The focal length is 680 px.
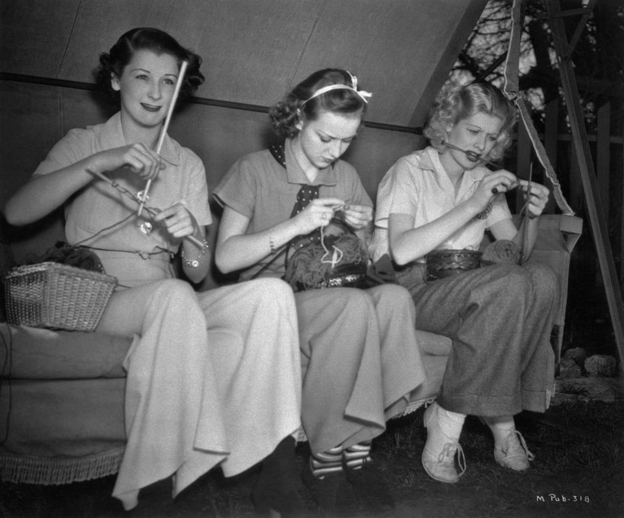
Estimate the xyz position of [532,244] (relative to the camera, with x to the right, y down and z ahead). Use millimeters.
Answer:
(856, -58, 2643)

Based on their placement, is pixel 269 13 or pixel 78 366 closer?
pixel 78 366

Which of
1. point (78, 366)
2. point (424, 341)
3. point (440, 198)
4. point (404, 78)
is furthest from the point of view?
point (404, 78)

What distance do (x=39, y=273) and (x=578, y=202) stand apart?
3.71m

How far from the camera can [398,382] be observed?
6.63 ft

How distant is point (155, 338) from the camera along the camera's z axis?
1.77 metres

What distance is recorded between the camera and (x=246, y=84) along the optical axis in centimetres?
296

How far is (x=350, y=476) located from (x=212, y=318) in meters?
0.62

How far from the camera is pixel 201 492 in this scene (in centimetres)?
205

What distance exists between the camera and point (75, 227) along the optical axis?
2.25 metres

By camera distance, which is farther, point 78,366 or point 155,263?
point 155,263

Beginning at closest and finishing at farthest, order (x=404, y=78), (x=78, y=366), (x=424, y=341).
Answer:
(x=78, y=366)
(x=424, y=341)
(x=404, y=78)

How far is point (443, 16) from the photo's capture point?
10.4 ft

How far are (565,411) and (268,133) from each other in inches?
72.6

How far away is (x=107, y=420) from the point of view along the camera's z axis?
5.97ft

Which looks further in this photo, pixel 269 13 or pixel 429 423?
pixel 269 13

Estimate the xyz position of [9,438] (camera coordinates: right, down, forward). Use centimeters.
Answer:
(-79, 47, 176)

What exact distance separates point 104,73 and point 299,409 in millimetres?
1442

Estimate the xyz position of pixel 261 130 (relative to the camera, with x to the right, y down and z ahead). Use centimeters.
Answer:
(-22, -57, 299)

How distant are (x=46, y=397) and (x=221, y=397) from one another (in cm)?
46

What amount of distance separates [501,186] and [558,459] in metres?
1.01

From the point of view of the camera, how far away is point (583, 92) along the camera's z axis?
5172mm

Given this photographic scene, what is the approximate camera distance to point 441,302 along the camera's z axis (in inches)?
91.0
